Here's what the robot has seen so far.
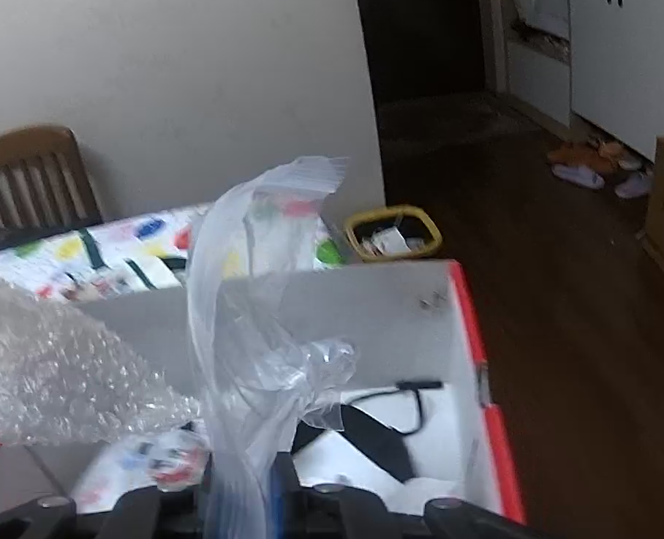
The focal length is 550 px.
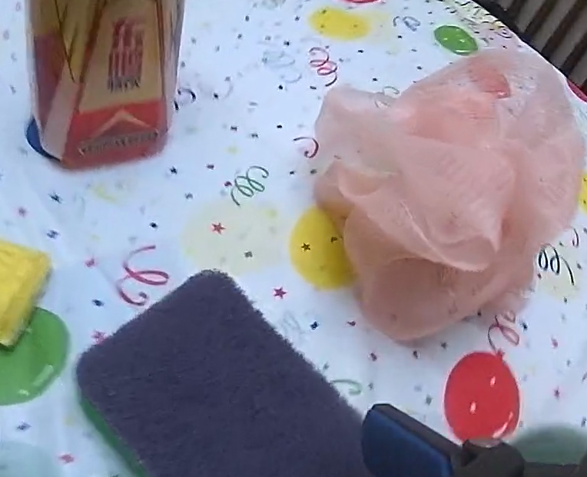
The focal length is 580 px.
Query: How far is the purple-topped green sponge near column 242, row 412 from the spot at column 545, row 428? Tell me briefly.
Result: Best guess: 0.10 m.
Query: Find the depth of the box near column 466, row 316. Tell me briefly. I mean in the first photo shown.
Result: Looks like 0.28 m.
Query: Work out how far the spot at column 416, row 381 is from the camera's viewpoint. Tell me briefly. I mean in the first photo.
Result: It's about 0.37 m away.
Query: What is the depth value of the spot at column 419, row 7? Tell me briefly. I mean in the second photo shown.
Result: About 0.42 m from the camera.
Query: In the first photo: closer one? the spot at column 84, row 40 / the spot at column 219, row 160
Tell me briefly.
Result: It looks like the spot at column 84, row 40 is nearer.
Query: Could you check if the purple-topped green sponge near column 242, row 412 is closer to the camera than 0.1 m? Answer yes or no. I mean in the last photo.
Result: No.
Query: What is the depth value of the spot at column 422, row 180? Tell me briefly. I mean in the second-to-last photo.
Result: 2.19 m.
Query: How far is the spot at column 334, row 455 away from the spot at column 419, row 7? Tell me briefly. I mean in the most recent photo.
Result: Looks like 0.36 m.
